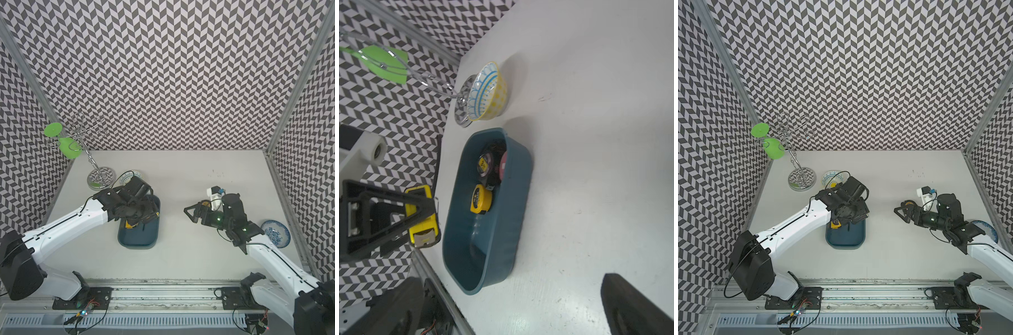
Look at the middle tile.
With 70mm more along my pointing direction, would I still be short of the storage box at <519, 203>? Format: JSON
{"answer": true}
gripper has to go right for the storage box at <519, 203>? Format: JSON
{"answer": true}
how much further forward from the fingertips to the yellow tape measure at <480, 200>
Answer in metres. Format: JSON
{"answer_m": 0.228}
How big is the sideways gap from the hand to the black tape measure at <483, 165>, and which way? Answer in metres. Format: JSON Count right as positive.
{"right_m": -0.028}
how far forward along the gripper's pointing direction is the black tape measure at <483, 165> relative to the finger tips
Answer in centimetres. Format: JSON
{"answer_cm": 25.5}
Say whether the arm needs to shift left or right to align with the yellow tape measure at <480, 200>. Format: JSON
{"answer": "left"}
